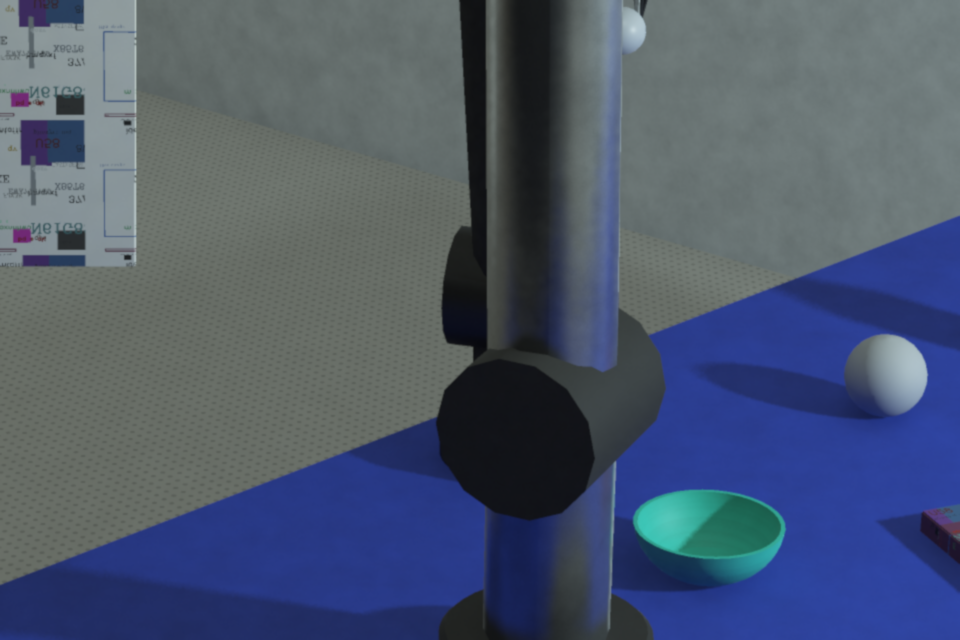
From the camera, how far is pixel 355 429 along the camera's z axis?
4312 mm

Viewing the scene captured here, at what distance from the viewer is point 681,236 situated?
16.446 feet

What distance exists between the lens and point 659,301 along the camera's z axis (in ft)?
15.697

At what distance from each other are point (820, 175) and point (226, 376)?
3.442 feet

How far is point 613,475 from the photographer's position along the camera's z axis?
6.091ft

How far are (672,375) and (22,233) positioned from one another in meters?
0.608

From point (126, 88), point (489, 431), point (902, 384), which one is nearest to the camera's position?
point (489, 431)

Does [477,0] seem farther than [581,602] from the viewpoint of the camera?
Yes

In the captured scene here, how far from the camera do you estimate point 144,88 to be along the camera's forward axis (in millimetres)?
5723

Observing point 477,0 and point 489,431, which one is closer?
point 489,431

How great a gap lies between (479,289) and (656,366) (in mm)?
300

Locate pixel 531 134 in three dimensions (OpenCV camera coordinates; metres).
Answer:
(0.031, -0.110, 1.737)

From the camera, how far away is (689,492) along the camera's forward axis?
82.31 inches

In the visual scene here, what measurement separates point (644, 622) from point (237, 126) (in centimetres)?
371.7

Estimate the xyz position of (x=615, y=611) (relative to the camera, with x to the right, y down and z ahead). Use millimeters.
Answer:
(89, 192, 1930)

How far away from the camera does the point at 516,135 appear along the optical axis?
5.715 feet

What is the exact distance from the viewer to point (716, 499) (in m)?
2.092
